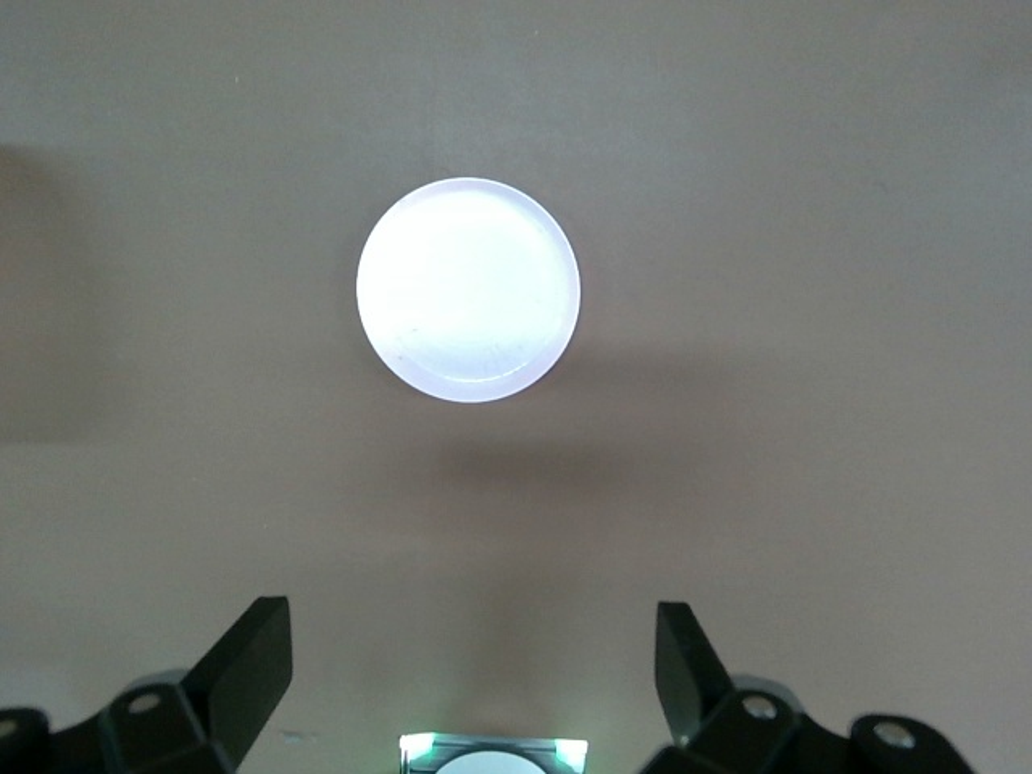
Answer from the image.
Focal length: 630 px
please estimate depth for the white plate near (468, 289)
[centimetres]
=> 52.8 cm
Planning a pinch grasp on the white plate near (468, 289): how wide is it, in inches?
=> 7.3 in
